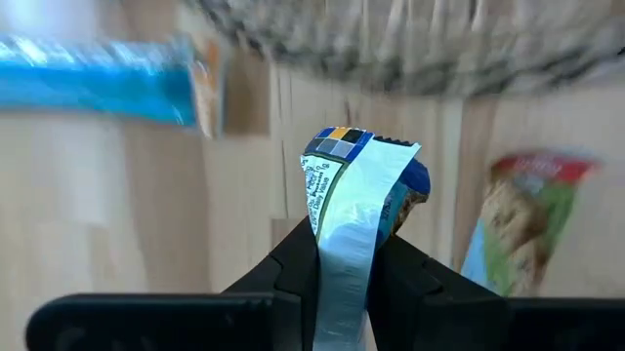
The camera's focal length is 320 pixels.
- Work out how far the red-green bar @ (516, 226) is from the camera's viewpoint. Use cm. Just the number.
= 12.6
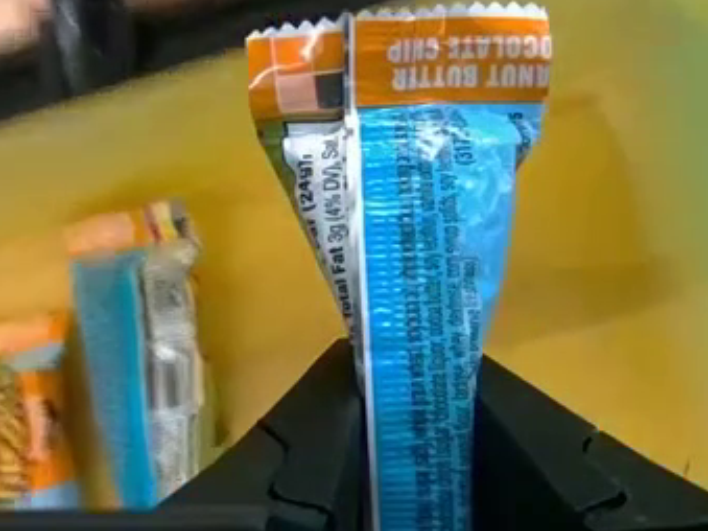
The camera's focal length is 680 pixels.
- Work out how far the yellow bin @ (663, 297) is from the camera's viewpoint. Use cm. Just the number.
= 19.0
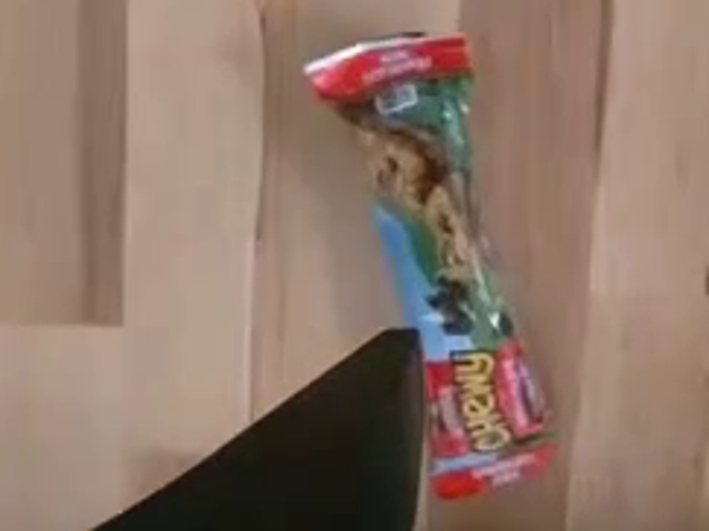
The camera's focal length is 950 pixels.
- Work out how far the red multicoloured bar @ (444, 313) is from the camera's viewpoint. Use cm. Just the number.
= 25.2
